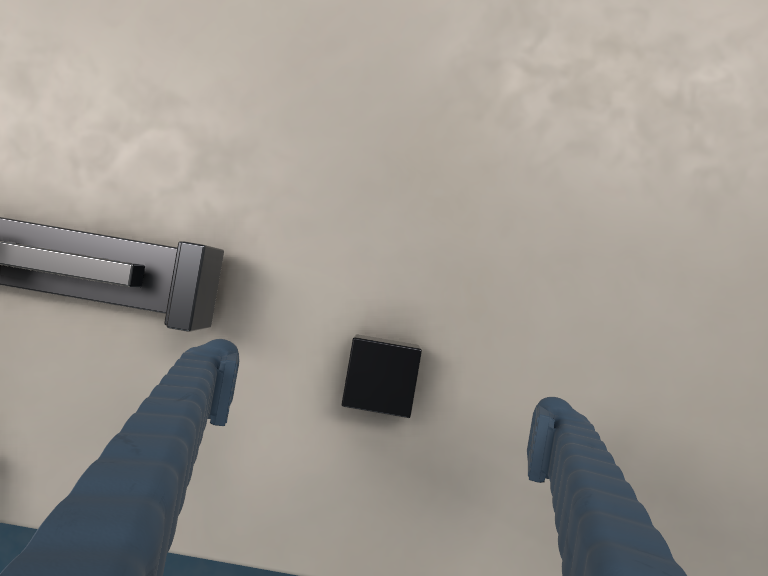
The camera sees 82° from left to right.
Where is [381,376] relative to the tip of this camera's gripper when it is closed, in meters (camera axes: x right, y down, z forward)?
(-0.001, -0.001, 0.083)

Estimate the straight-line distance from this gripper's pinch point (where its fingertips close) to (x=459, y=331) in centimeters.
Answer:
13.7

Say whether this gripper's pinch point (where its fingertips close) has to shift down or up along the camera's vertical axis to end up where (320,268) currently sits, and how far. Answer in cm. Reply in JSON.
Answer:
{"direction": "up", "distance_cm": 9.4}

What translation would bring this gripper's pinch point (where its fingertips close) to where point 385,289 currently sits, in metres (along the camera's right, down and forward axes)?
(0.002, -0.075, 0.113)

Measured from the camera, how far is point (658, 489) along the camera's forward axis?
15.89 inches

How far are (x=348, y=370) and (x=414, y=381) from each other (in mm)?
57

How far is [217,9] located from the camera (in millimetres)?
409

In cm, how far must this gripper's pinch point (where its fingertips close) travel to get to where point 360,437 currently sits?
12.9

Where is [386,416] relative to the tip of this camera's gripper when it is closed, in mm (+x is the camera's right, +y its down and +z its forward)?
(3, 41, 112)

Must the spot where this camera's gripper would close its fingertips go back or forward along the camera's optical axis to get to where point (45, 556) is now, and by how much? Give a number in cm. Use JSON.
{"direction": "back", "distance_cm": 21.7}

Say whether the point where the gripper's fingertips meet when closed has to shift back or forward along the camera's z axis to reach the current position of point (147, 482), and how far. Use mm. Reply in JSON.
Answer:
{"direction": "back", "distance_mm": 187}

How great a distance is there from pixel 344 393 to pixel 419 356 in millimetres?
71

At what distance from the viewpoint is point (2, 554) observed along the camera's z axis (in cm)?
120.2

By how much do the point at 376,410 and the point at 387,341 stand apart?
59mm

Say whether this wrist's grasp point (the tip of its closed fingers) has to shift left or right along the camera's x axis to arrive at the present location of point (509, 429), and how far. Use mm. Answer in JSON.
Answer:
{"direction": "right", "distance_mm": 115}

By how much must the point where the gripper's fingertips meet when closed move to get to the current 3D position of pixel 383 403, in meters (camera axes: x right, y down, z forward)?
(0.000, 0.022, 0.083)

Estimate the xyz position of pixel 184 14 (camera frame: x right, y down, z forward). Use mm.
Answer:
(-184, -252, 409)

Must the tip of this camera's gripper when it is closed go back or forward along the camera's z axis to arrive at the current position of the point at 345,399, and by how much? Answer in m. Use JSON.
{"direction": "forward", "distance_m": 0.083}

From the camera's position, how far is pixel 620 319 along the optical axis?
0.405m

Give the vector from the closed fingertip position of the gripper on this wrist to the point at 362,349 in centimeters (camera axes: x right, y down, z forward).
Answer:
(-1.7, -2.4, 8.3)
